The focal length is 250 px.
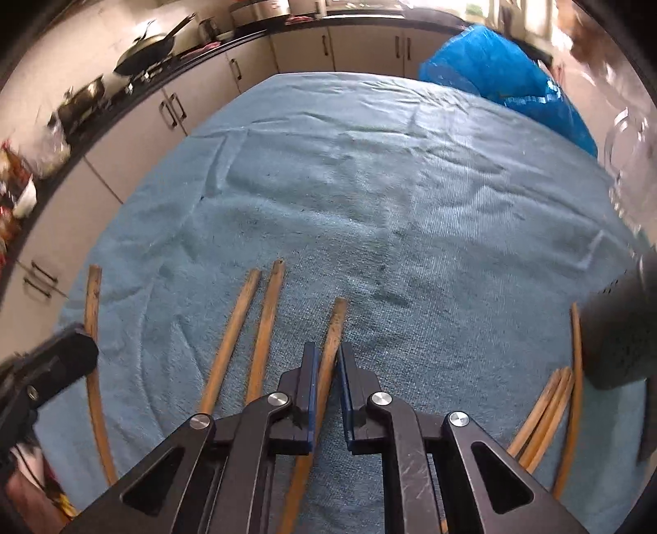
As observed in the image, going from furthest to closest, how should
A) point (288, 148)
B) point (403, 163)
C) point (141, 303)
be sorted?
1. point (288, 148)
2. point (403, 163)
3. point (141, 303)

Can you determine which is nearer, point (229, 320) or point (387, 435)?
point (387, 435)

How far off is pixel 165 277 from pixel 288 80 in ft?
1.23

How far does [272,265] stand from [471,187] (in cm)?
16.7

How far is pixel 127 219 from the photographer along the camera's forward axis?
0.690 ft

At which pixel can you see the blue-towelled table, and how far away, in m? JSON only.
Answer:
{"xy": [369, 197], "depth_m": 0.174}

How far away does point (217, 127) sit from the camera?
0.874 feet

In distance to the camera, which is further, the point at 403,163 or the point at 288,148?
the point at 288,148

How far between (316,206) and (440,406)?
0.15m

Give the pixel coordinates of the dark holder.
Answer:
(619, 328)

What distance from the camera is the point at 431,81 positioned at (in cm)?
37.0

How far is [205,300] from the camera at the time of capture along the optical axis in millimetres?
153

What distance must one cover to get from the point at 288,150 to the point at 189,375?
0.674ft

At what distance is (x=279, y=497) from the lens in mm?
96

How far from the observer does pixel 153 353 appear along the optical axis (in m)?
0.14

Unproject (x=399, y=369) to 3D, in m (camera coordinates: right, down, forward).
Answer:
(0.039, 0.044, 0.122)

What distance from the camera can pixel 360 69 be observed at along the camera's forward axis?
3.091 ft

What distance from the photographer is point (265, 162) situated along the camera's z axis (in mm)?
210

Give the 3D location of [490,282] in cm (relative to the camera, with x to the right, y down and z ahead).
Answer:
(10.5, -0.1, 13.4)
